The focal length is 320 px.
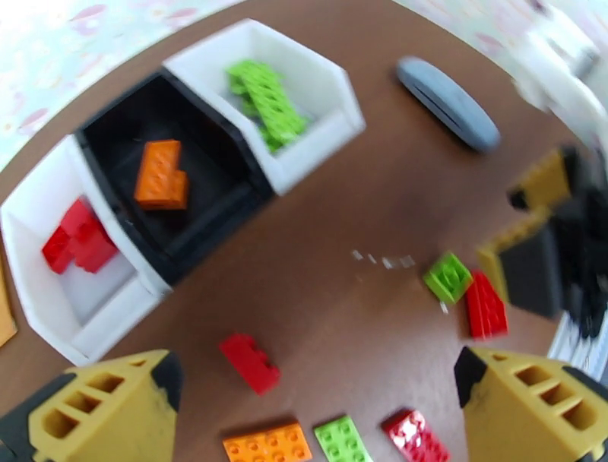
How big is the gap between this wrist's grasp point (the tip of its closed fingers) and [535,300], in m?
0.127

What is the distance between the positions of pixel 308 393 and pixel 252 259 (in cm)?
12.8

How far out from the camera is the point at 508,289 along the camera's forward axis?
149 mm

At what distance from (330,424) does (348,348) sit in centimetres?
6.9

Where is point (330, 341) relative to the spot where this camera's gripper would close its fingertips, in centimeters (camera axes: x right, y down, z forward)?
(1.4, 5.3, 16.4)

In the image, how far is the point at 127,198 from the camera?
0.292m

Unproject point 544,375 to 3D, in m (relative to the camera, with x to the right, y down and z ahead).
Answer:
(0.066, 0.044, 0.062)

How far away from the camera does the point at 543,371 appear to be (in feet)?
0.207

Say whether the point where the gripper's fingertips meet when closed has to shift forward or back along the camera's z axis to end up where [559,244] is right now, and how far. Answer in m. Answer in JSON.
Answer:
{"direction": "forward", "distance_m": 0.030}

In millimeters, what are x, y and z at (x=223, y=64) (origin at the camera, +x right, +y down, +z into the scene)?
(-102, -183, 329)

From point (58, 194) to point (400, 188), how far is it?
0.367 m

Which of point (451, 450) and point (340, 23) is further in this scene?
point (340, 23)

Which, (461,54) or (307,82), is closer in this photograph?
(307,82)

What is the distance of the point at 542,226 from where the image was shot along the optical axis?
124mm

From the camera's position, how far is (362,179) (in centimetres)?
32.4

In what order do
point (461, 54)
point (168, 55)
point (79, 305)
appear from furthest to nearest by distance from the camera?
point (461, 54)
point (168, 55)
point (79, 305)

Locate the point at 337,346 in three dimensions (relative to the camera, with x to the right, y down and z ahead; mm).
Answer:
(22, 105, 253)

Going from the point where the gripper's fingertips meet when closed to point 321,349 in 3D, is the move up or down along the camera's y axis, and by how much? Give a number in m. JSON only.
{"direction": "down", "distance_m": 0.059}

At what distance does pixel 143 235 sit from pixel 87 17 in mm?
385

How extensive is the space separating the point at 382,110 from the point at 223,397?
35.5cm

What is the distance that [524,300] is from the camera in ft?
0.464

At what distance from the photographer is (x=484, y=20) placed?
0.469 metres

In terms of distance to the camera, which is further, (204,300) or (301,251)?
(301,251)

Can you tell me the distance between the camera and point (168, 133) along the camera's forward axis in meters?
0.329

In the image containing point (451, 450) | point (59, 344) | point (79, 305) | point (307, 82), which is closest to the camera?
point (59, 344)

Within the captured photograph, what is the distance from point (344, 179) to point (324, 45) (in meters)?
0.242

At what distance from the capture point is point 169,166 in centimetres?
27.3
